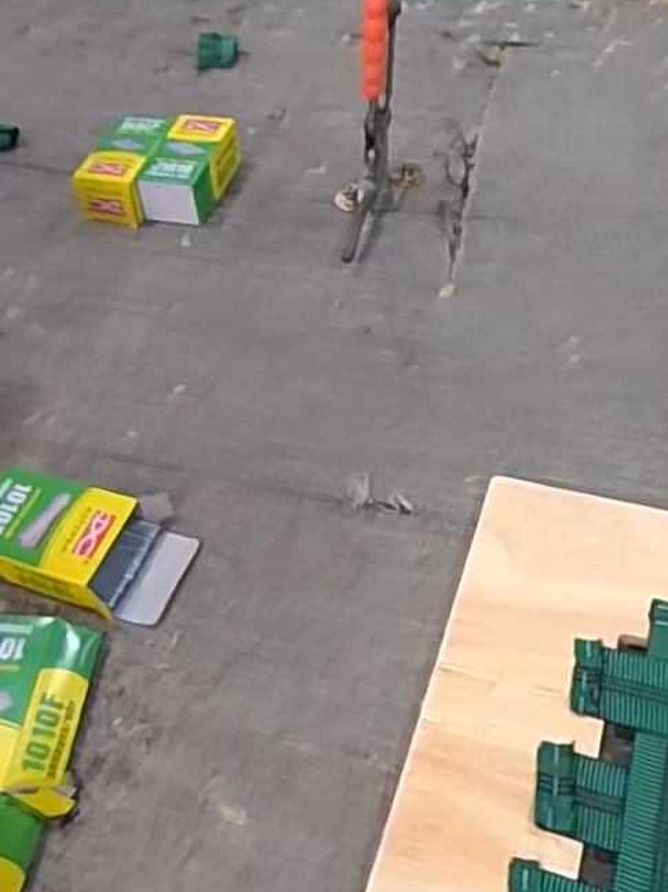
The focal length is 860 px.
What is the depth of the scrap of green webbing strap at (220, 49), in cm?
111.5
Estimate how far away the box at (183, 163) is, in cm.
89.3
